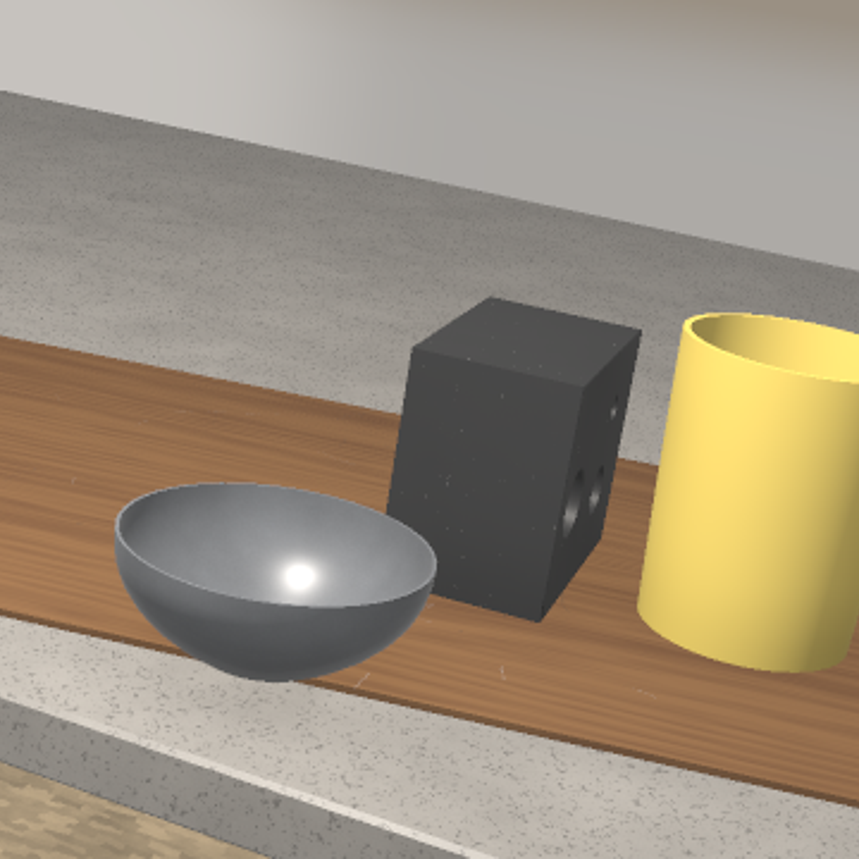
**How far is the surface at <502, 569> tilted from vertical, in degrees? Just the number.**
0

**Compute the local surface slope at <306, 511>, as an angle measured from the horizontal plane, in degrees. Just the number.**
81

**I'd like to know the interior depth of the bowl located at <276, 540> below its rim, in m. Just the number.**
0.04

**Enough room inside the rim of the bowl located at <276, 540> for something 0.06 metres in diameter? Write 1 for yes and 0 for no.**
1

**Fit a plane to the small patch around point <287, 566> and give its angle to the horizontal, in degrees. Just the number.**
47

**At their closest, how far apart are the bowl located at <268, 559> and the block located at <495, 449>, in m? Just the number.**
0.04

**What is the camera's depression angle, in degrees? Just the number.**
17

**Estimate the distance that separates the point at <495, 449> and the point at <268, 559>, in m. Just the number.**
0.10

